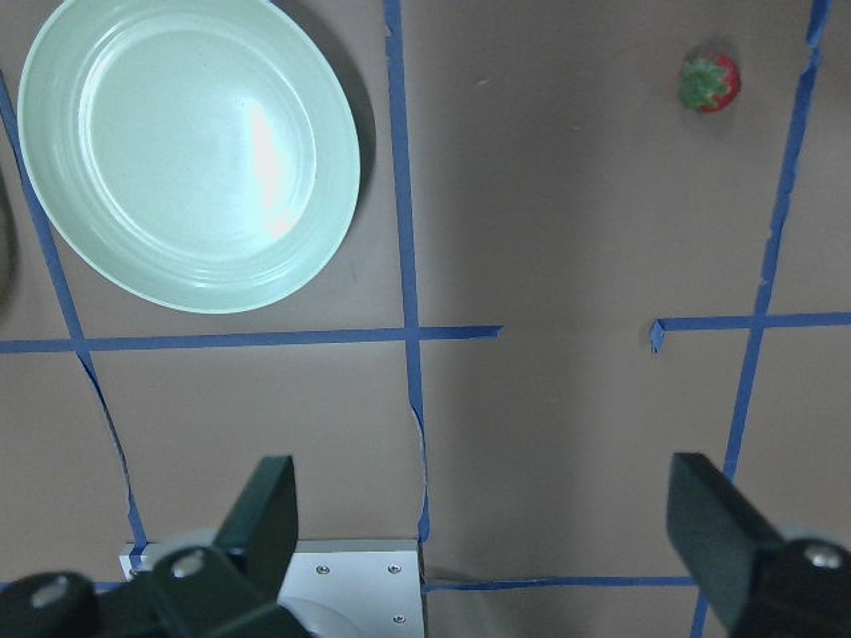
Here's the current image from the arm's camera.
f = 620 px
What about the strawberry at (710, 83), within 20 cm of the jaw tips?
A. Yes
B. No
B

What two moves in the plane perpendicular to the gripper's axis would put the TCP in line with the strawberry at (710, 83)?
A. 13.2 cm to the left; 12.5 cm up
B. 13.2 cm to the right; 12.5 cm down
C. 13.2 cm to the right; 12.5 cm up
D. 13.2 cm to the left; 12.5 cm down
C

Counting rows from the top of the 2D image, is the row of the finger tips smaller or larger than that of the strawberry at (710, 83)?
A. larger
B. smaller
A

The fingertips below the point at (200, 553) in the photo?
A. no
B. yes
A

